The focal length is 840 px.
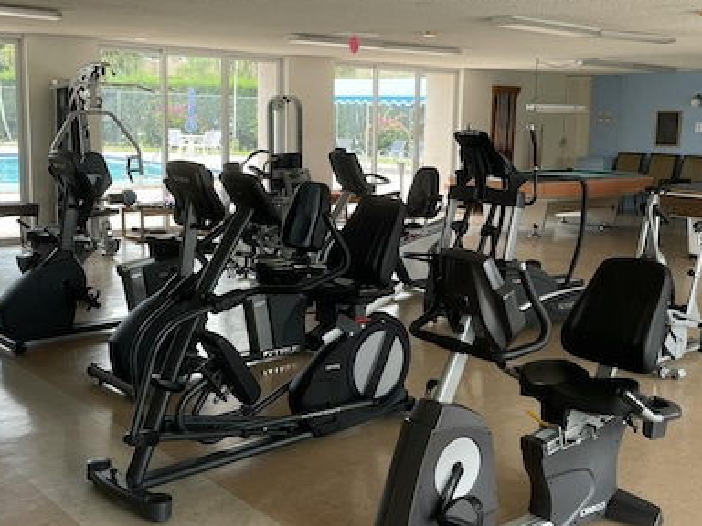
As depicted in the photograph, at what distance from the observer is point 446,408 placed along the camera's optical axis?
2.76 m

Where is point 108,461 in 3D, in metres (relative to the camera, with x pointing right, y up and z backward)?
(-1.06, -0.87, -3.69)

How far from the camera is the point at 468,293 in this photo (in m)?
2.76

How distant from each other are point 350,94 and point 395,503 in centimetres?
1172

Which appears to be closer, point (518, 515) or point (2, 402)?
point (518, 515)

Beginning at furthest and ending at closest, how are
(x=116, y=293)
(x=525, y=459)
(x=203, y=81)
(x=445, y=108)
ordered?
(x=445, y=108) > (x=203, y=81) > (x=116, y=293) > (x=525, y=459)

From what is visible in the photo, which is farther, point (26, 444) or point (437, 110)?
point (437, 110)

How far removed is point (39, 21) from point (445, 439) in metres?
7.50

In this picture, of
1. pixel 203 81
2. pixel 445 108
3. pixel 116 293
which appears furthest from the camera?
pixel 445 108

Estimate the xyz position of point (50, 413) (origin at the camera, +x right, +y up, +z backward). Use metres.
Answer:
(-1.58, -0.79, -4.46)

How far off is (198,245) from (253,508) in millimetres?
1392

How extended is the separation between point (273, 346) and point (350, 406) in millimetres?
1002

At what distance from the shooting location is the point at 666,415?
9.94 feet

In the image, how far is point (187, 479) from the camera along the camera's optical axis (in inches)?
145

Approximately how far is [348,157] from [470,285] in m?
4.82

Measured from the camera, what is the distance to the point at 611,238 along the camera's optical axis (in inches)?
441

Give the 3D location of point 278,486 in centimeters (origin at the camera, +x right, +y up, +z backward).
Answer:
(-31, -97, -365)

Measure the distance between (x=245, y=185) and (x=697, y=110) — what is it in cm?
1219

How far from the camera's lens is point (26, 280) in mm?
5650

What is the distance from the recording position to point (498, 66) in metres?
13.8

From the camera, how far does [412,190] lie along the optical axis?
8.15 metres

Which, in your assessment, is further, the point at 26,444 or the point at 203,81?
the point at 203,81

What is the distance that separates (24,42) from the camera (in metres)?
10.1
